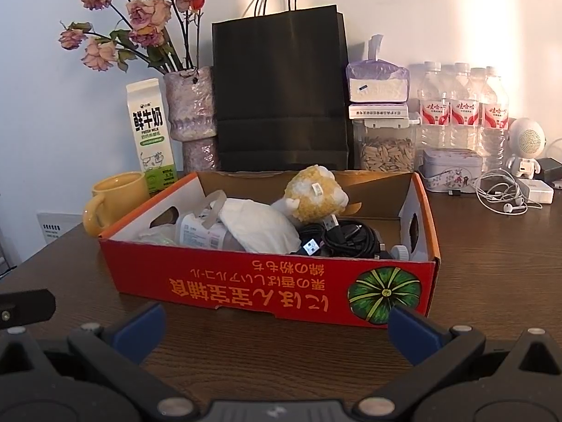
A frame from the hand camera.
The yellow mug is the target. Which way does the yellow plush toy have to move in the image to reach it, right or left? left
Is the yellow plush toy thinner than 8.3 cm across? yes
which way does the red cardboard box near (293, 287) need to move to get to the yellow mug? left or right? left
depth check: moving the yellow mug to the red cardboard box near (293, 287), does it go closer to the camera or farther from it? closer
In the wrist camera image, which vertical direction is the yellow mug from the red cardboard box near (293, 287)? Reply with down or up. up
